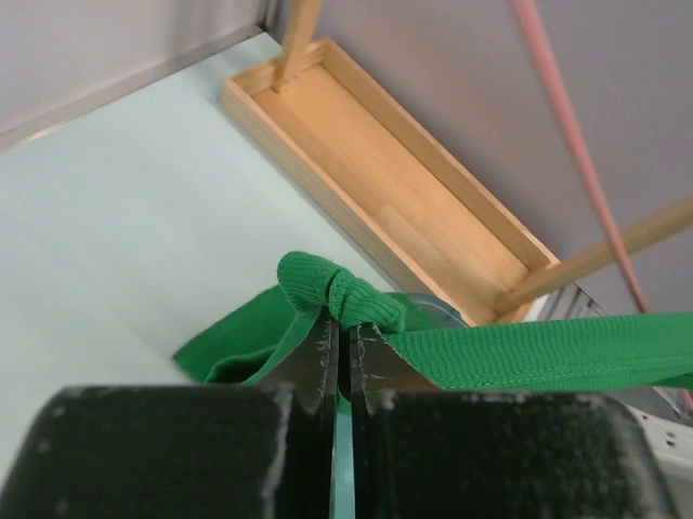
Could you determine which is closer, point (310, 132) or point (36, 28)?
point (36, 28)

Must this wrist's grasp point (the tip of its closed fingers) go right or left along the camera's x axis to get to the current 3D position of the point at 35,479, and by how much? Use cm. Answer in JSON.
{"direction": "left", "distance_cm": 2.1}

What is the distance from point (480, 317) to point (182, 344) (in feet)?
1.447

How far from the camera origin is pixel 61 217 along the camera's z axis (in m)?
0.522

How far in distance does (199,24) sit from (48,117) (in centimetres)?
28.0

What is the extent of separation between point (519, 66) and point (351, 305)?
0.607 m

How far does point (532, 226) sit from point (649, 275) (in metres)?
0.195

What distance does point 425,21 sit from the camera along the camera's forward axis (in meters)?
0.648

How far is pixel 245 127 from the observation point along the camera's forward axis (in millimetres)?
661

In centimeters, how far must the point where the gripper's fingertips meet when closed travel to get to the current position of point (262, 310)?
39.7

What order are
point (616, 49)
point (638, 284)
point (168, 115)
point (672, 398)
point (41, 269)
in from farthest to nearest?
point (672, 398) > point (638, 284) > point (168, 115) > point (616, 49) > point (41, 269)

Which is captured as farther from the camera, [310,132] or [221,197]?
[310,132]

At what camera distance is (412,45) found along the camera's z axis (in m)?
0.684

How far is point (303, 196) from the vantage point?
656 millimetres

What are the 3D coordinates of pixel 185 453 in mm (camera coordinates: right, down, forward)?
(-13, 15, 32)

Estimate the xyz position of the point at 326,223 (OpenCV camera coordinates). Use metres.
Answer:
(-0.037, -0.061, 0.651)

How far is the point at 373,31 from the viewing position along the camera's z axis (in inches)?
27.98

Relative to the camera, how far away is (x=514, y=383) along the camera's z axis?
18.2 centimetres

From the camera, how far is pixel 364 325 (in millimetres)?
121

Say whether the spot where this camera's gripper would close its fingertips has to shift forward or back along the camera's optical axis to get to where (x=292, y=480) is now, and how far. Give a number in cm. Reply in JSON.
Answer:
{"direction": "back", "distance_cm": 10.2}

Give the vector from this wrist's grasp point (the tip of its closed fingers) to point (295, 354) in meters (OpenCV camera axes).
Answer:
(-0.011, 0.003, -0.051)

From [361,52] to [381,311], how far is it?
72.7 centimetres

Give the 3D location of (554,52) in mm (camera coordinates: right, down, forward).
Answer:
(278, -286, 568)

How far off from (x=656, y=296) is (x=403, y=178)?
1.524 feet

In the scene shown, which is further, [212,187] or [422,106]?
[422,106]

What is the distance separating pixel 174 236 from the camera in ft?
1.843

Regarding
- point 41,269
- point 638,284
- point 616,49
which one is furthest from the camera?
point 638,284
